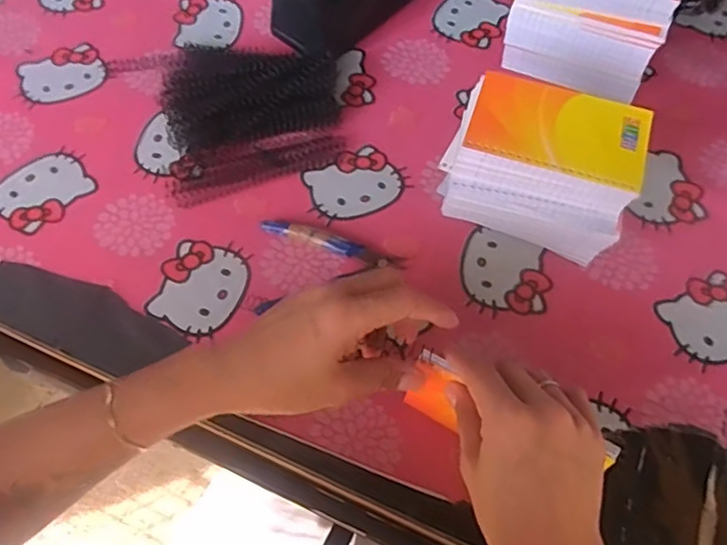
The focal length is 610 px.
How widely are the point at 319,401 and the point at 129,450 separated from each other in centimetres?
11.2

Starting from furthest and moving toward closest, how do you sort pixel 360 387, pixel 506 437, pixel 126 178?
pixel 126 178, pixel 360 387, pixel 506 437

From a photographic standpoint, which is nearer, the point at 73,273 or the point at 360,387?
the point at 360,387

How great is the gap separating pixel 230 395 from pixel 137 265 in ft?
0.690

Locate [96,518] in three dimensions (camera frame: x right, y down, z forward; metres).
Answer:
(-0.552, 0.508, 1.253)

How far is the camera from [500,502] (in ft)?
1.059

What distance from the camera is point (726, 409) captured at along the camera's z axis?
45.5cm

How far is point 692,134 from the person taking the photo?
57.7cm

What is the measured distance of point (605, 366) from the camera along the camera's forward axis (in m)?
0.468

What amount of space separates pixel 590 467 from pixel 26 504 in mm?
315

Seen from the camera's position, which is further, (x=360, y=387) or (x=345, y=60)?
(x=345, y=60)

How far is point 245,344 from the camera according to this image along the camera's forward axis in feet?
1.137

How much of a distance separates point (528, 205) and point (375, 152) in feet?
0.530

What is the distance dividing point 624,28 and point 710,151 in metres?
0.144

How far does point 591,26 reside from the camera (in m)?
0.536

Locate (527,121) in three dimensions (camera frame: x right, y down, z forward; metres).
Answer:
(0.125, -0.115, 0.461)

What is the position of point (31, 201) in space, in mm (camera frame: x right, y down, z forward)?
(-292, -62, 534)

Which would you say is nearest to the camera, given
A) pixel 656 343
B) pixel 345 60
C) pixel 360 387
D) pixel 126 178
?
pixel 360 387

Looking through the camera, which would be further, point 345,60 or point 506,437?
point 345,60

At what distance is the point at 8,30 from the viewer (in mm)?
637

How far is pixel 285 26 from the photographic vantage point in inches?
23.80

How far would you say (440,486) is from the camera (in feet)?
1.383

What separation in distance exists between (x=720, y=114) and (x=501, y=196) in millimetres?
289
